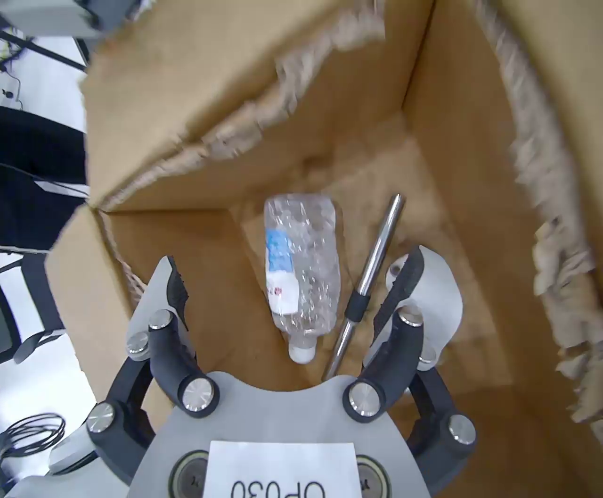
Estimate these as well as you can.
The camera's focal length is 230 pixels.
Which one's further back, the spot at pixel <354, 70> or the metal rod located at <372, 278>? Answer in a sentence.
The metal rod located at <372, 278> is farther.
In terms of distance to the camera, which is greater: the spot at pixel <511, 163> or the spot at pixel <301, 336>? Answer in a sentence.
It's the spot at pixel <301, 336>.
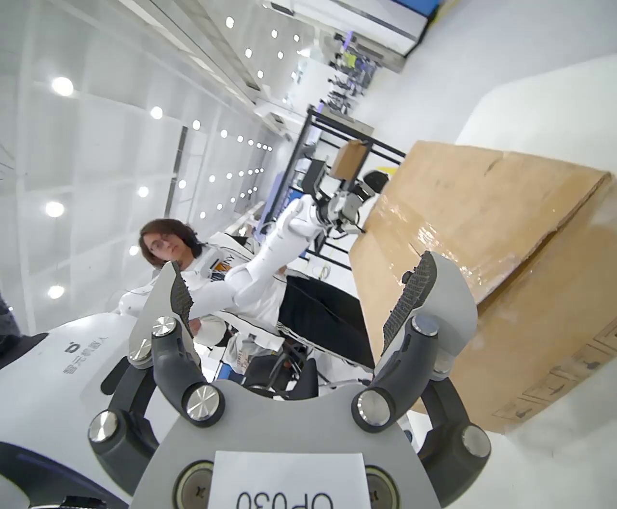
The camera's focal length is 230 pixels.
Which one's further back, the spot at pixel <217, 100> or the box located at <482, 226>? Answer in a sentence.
The spot at pixel <217, 100> is farther.
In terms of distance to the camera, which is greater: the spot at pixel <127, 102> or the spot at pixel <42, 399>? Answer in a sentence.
It's the spot at pixel <127, 102>.
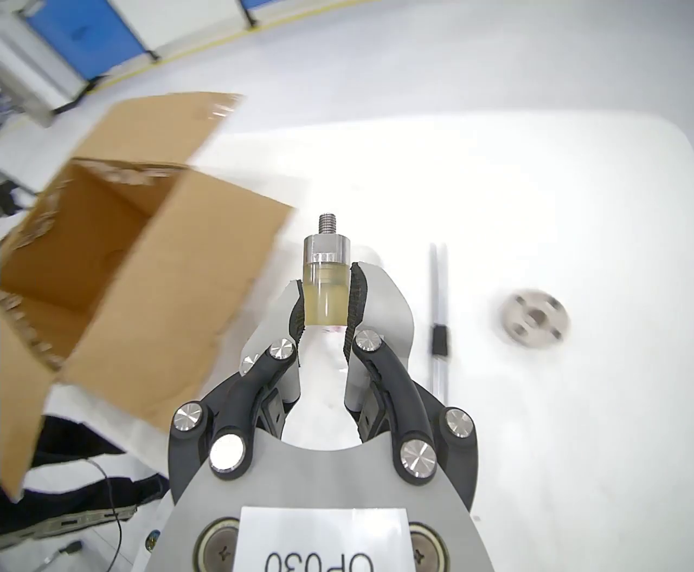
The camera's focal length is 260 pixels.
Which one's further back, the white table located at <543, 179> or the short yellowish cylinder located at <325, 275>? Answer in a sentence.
The white table is farther.
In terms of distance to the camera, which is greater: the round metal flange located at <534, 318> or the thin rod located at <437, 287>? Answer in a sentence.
It's the thin rod.
